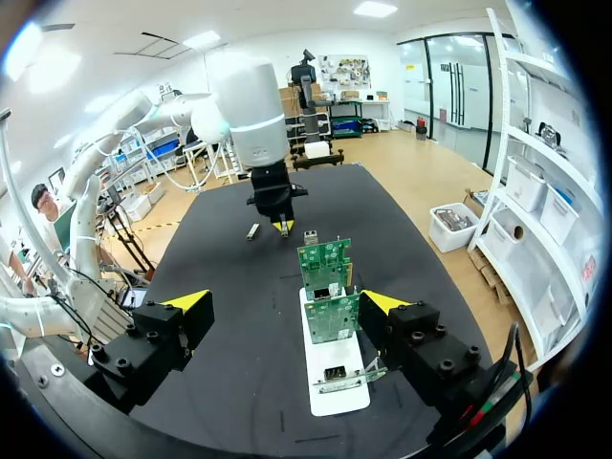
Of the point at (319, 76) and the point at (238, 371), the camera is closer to the point at (238, 371).
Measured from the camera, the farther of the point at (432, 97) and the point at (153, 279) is the point at (432, 97).
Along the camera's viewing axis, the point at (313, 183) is sixty-seven centimetres out.
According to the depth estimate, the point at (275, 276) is thirty-nine centimetres from the camera.
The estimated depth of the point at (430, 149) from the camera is two hundred sixty-seven centimetres.
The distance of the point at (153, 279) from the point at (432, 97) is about four hundred sixty-eight centimetres.
